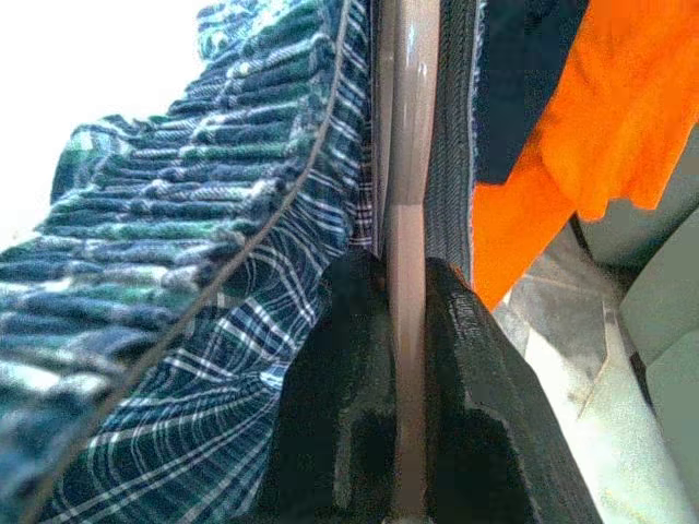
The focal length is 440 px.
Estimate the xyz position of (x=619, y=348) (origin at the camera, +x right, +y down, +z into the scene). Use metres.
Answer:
(0.580, 0.201, 0.953)

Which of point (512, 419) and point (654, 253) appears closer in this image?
point (512, 419)

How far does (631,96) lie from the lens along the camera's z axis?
47.1 centimetres

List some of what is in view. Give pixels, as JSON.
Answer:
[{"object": "pale beige hanger", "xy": [406, 142]}]

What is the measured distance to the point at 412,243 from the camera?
7.5cm

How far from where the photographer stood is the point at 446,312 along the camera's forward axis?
7.0cm

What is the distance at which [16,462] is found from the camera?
69 mm

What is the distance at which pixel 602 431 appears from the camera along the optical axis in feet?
2.840

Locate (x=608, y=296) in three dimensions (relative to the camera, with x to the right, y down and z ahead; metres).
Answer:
(0.590, 0.092, 1.012)

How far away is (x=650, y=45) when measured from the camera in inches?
17.64

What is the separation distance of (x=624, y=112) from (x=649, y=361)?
59.8 centimetres

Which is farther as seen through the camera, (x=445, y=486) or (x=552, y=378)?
(x=552, y=378)

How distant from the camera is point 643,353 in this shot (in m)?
0.877

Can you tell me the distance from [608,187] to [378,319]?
1.821ft

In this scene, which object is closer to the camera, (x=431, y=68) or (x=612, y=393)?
(x=431, y=68)

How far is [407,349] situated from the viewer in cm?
7.1

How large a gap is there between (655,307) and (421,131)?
98.5 centimetres
